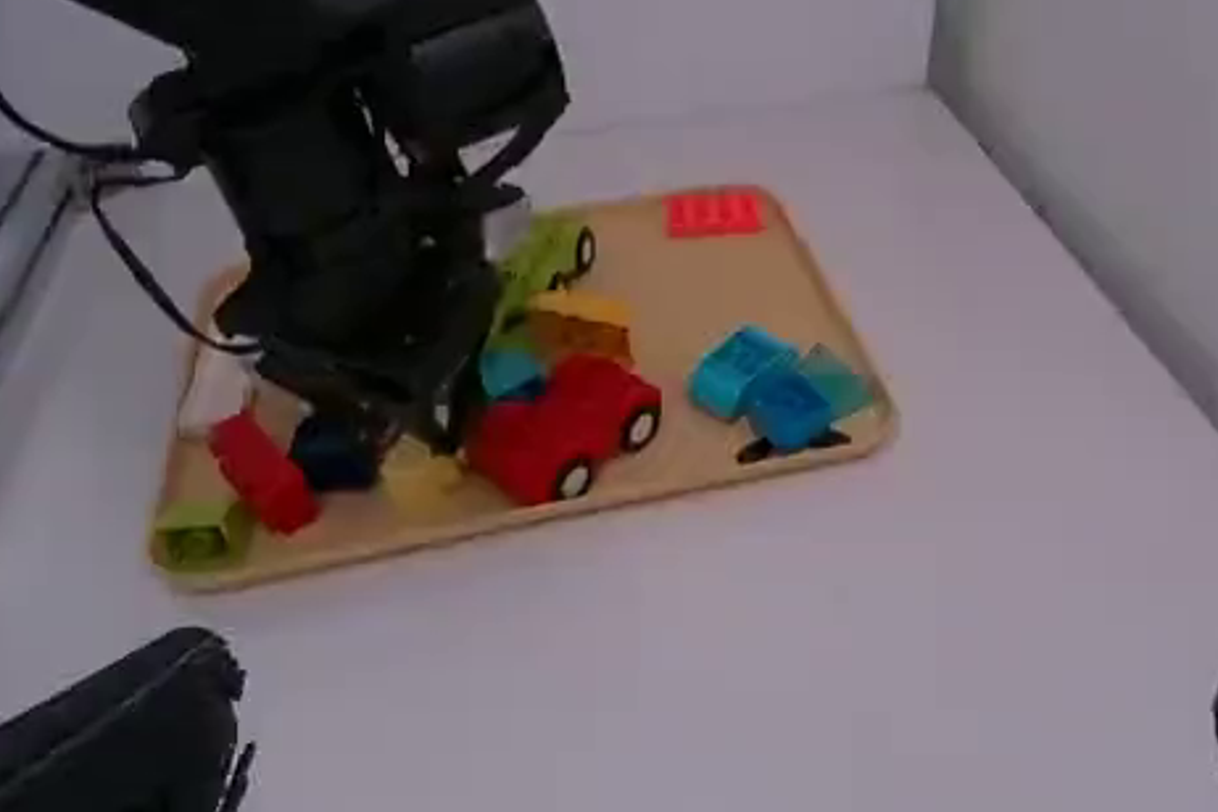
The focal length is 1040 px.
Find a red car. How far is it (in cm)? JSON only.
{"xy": [562, 428], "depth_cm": 52.0}
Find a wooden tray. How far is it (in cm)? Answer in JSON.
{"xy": [702, 293], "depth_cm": 65.2}
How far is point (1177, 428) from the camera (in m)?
0.56
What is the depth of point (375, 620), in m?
0.47
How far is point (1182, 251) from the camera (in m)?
0.61
